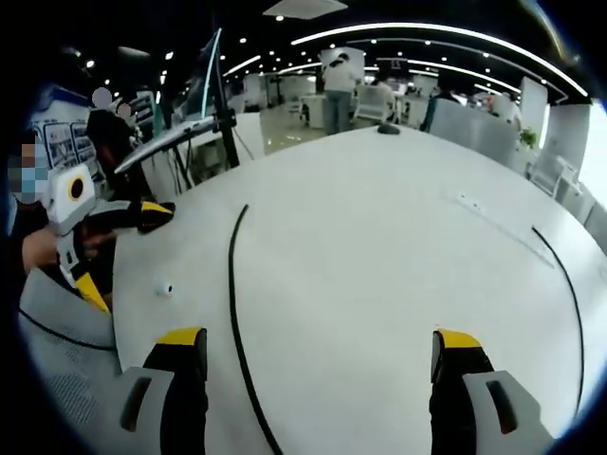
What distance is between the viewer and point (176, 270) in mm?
230

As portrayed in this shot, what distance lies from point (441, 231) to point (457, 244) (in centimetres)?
3.2

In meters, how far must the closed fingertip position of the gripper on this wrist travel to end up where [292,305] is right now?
0.068

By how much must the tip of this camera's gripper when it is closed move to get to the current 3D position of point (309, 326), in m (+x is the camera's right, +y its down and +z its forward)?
(-0.005, 0.023, 0.046)

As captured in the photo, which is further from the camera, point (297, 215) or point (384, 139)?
point (384, 139)

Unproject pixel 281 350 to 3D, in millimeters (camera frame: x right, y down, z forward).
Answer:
(-26, 102, 155)

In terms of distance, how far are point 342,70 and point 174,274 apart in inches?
138.71

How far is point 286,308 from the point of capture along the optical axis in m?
0.187

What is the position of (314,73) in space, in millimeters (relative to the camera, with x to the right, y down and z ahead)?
(96, -4332, 4122)

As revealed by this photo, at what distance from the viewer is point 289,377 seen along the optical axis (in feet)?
0.444

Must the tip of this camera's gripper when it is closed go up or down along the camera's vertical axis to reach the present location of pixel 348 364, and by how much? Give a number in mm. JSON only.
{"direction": "down", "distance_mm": 47}

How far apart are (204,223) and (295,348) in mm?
254

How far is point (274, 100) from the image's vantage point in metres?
4.470

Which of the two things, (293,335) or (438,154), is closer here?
(293,335)

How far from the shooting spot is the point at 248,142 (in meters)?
1.581

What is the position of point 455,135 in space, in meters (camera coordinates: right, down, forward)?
(0.695, -0.478, 0.690)

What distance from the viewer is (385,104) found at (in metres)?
2.286

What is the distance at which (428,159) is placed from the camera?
1.528ft

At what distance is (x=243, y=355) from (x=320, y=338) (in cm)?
7.2

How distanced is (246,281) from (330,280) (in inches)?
3.71

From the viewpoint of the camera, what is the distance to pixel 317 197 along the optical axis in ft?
1.096

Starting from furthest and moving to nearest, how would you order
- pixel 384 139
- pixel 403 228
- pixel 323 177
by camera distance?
pixel 384 139, pixel 323 177, pixel 403 228

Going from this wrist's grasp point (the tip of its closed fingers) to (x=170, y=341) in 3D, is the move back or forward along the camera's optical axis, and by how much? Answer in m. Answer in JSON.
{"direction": "back", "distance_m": 0.057}

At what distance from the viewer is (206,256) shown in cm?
24.8

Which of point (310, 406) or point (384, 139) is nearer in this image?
point (310, 406)

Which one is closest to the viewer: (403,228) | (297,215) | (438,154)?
(403,228)

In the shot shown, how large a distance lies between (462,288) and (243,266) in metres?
0.263
